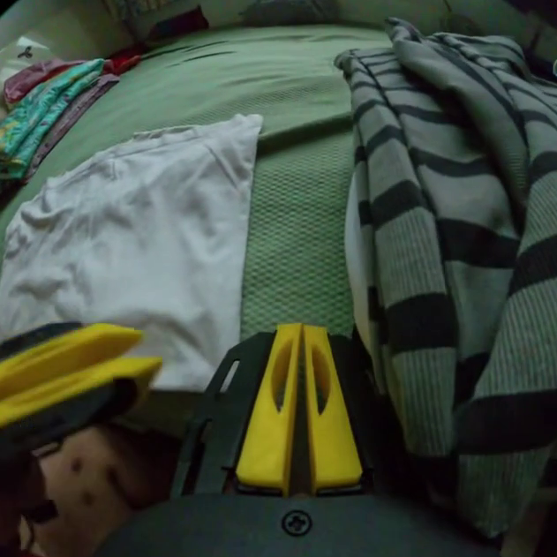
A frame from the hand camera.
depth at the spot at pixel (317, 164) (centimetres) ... 27
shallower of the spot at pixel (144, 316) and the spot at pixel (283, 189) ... spot at pixel (144, 316)
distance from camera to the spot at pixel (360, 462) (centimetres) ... 5
